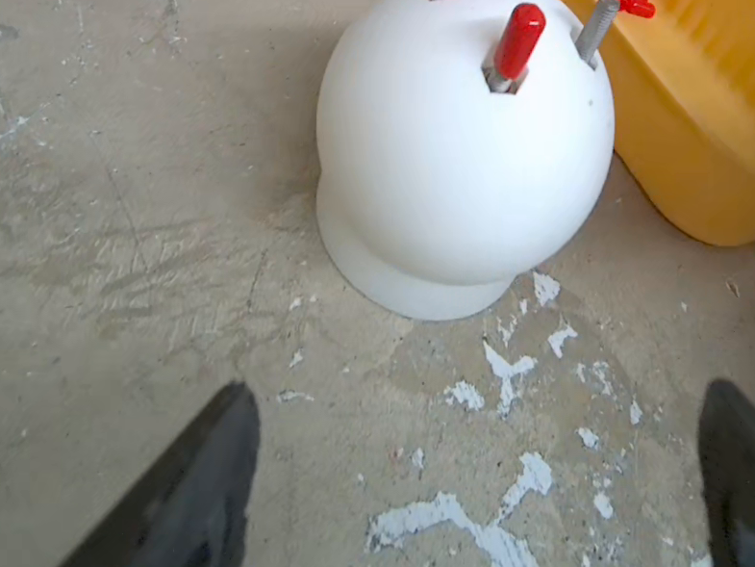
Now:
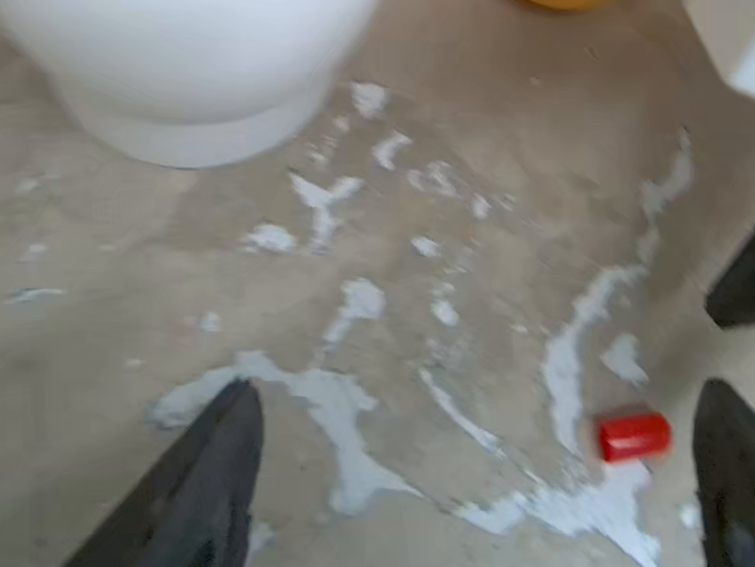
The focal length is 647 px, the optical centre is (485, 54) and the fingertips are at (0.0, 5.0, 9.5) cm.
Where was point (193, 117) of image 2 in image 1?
[432, 276]
